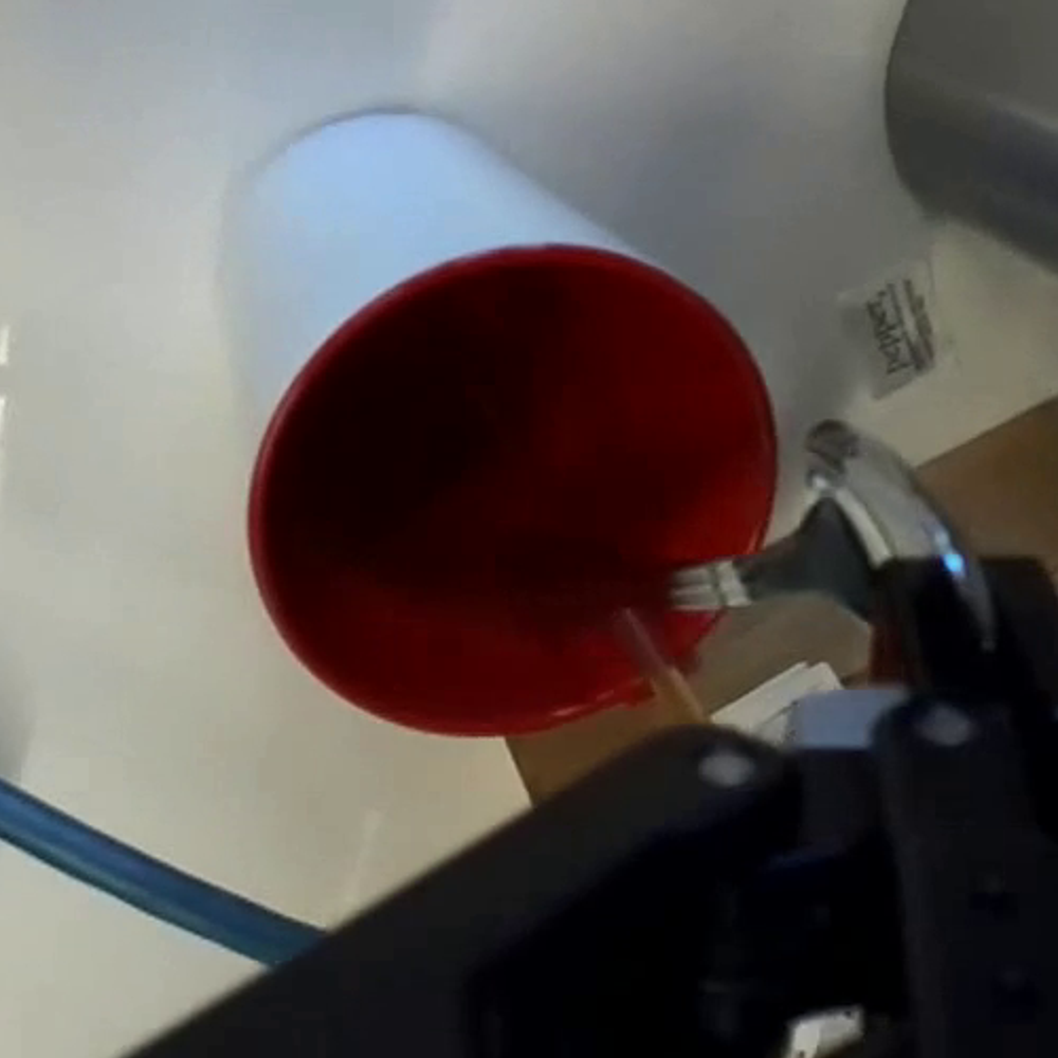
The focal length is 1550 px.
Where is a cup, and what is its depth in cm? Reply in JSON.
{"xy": [500, 384], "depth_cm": 31.0}
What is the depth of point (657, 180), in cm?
36.0
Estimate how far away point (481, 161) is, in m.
0.30
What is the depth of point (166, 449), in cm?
34.7
